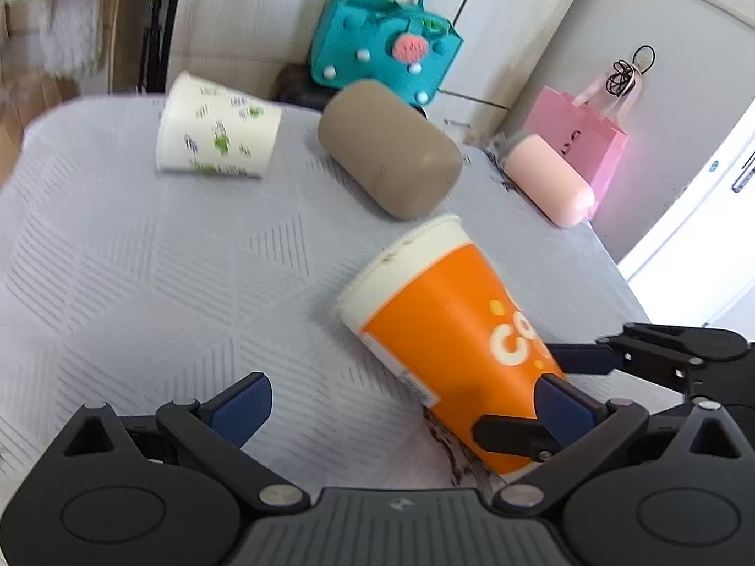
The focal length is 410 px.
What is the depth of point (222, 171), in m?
0.268
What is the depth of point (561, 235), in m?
0.432
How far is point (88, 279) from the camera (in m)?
0.186
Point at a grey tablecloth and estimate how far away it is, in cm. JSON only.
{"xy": [146, 283], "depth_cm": 20.3}
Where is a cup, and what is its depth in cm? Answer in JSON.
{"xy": [448, 338], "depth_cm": 18.7}
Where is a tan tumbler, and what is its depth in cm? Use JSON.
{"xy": [393, 156], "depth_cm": 28.8}
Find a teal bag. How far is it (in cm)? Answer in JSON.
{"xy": [387, 51], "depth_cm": 76.4}
